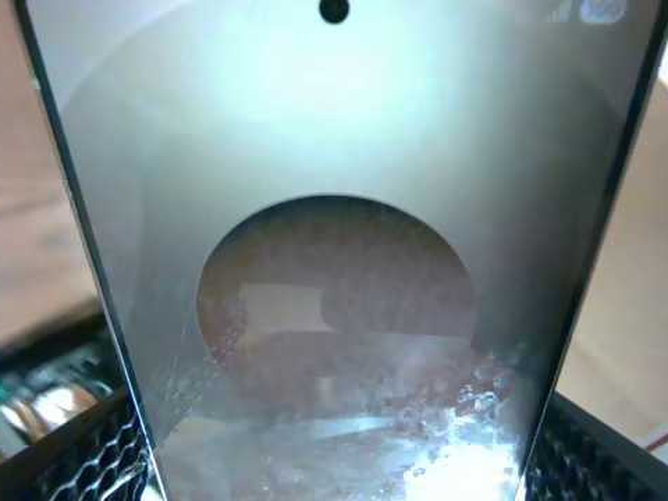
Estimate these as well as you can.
Next, the distance between the phone at pixel x=337, y=251 and pixel x=130, y=419. Report lengths in centimeters. Round it. ~5cm
Of pixel x=269, y=206 and pixel x=604, y=251, which has the smaller depth? pixel x=269, y=206
Guess how far the phone at pixel x=337, y=251 is from the lens. Report lengths in centimeters. Round it. ~7cm
For this photo, is pixel x=130, y=419 or pixel x=59, y=386 closer to the camera? pixel x=130, y=419
